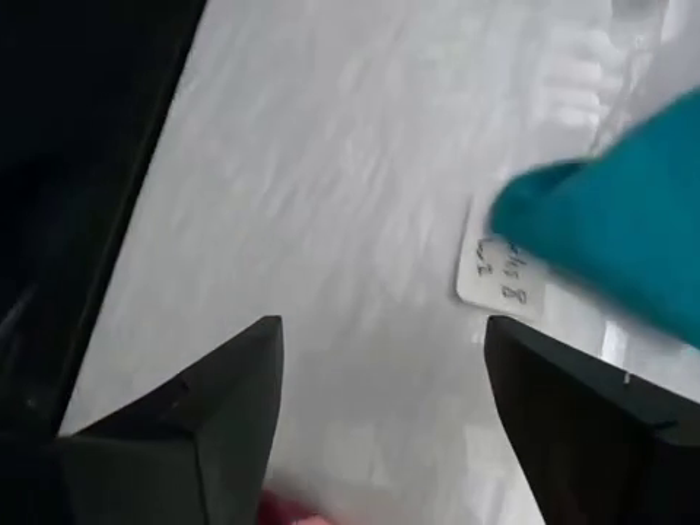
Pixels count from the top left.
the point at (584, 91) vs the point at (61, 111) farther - the point at (61, 111)
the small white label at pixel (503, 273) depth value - 192 mm
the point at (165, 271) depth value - 210 mm
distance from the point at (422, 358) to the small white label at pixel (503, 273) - 47 mm
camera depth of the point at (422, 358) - 191 mm
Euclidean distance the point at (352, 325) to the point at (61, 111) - 181 mm
